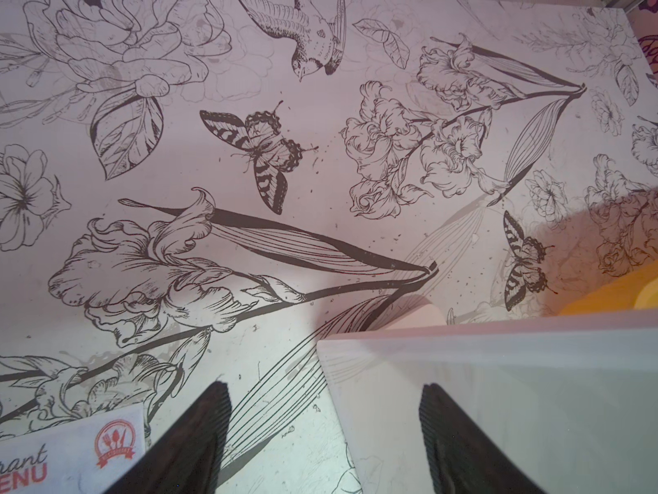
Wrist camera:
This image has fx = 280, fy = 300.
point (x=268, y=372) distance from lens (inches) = 7.6
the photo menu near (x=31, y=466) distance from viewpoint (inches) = 6.0
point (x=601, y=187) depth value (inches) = 12.9
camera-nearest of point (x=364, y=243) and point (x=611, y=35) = point (x=364, y=243)
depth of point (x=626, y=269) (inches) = 12.1
